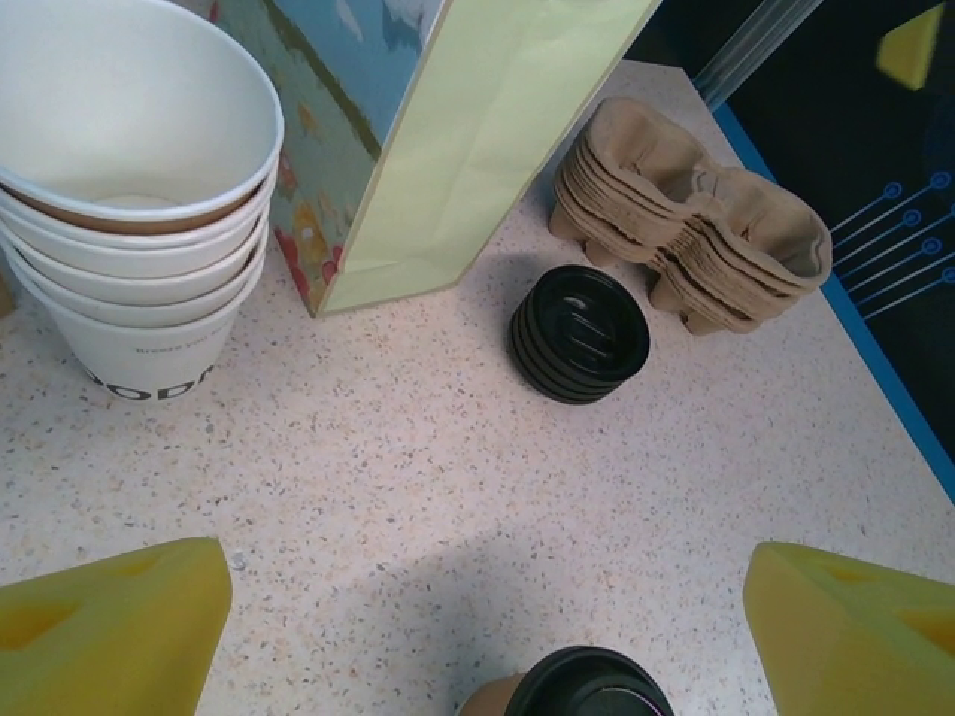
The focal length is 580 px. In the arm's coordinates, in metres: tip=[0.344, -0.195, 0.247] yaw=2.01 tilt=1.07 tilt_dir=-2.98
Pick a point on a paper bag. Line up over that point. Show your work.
Paper bag: at (478, 134)
Where the gripper would land: (268, 652)
Offset right in the image ≈ 0.033 m
Offset up in the image ≈ 0.207 m
Image right, in the arm's axes = (cos(yaw), sin(yaw)) = (cos(2.01), sin(2.01)) = (-0.425, 0.905)
Image up, in the arm's axes = (-sin(yaw), cos(yaw)) = (-0.905, -0.425)
Move = offset right × image right + offset up × image up = 0.033 × (-0.425, 0.905) + 0.207 × (-0.905, -0.425) = (-0.201, -0.058) m
Goal = tip + move = (0.344, -0.195) + (-0.201, -0.058) = (0.143, -0.253) m
Length of the move = √((-0.201)² + (-0.058)²) = 0.209 m
Already lined up (within 0.02 m)? 0.209 ≥ 0.02, so no
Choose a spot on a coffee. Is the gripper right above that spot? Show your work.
Coffee: at (585, 689)
Where the gripper would land: (268, 652)
Offset right in the image ≈ 0.108 m
Offset up in the image ≈ -0.014 m
Image right, in the arm's axes = (cos(yaw), sin(yaw)) = (cos(2.01), sin(2.01)) = (-0.425, 0.905)
Image up, in the arm's axes = (-sin(yaw), cos(yaw)) = (-0.905, -0.425)
Move = offset right × image right + offset up × image up = 0.108 × (-0.425, 0.905) + (-0.014) × (-0.905, -0.425) = (-0.033, 0.104) m
Goal = tip + move = (0.344, -0.195) + (-0.033, 0.104) = (0.311, -0.091) m
Length of the move = √((-0.033)² + 0.104²) = 0.109 m
Lined up (within 0.02 m)? 0.109 ≥ 0.02, so no
